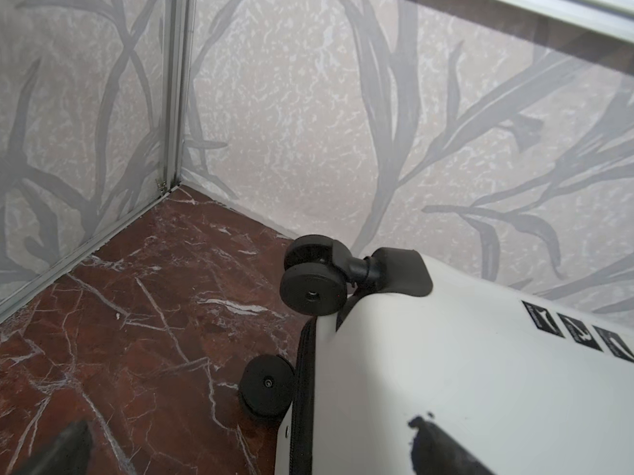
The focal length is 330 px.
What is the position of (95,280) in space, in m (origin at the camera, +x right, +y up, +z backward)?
(-0.295, -0.054, -0.384)

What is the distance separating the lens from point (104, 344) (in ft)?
1.092

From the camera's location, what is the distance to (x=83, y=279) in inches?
14.88

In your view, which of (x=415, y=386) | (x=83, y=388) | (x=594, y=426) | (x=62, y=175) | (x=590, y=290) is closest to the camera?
(x=415, y=386)

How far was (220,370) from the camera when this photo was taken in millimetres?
370

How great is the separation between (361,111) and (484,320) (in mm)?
348

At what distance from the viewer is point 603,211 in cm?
51.4

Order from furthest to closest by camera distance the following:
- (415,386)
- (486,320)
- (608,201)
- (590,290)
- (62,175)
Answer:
1. (590,290)
2. (608,201)
3. (62,175)
4. (486,320)
5. (415,386)

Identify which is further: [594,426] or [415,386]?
[594,426]

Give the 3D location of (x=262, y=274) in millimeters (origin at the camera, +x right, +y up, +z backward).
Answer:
(-88, -55, -509)

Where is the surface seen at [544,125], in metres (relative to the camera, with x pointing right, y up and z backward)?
(0.270, 0.128, -0.479)

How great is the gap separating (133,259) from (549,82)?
1.847ft

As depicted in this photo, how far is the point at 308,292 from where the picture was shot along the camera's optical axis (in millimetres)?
283

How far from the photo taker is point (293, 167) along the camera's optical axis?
1.905 feet

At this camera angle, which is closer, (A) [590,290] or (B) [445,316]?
(B) [445,316]

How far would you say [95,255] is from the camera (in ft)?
1.348

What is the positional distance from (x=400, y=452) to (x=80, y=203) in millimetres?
505

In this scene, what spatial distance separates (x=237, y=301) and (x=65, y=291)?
22.5 cm

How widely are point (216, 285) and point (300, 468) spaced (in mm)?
284

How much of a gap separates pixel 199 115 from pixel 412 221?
15.91 inches

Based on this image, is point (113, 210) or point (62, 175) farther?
point (113, 210)

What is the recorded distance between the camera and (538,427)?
200mm

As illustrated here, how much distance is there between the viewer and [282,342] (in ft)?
1.420
